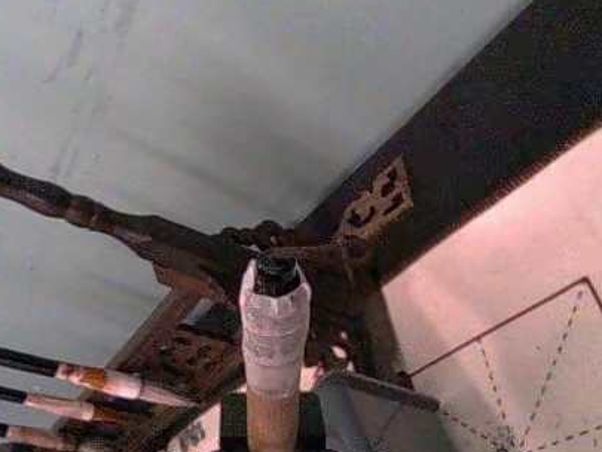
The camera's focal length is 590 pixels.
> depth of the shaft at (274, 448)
Roughly 6.0 in from the viewpoint.
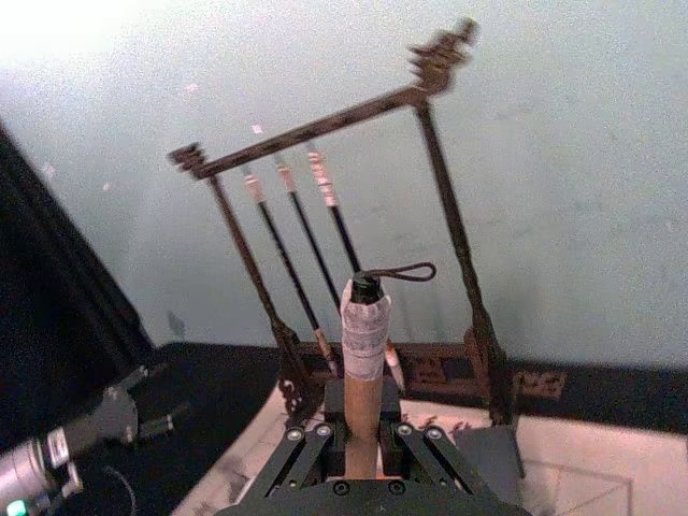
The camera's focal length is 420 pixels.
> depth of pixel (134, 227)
Roughly 33.1 in from the viewpoint.
